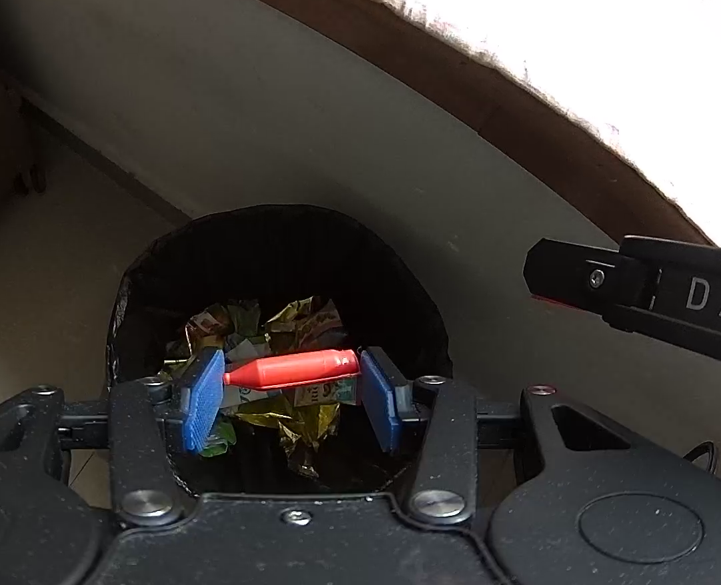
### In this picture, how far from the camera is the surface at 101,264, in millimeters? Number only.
762

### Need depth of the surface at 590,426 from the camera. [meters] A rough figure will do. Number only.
0.09

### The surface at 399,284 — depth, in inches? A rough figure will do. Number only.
18

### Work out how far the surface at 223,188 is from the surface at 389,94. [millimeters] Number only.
337

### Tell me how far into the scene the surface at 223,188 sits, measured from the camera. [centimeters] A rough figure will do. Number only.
60

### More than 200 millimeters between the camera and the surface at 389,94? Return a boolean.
true

